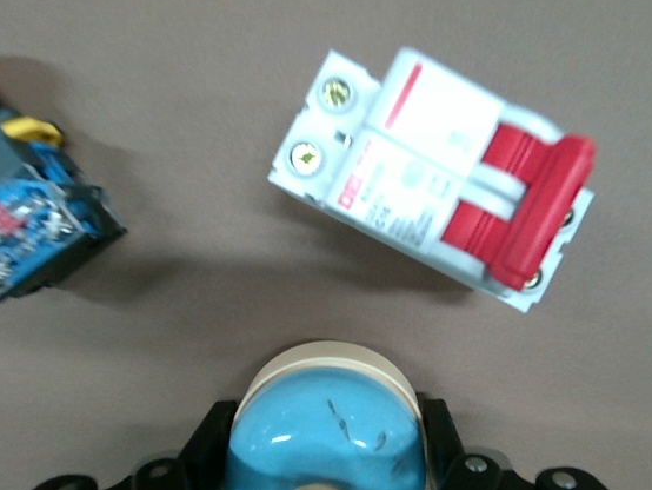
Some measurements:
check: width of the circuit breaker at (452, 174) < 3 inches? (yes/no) yes
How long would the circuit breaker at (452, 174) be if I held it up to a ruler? 7.4 centimeters
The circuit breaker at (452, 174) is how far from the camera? 9.0 centimeters
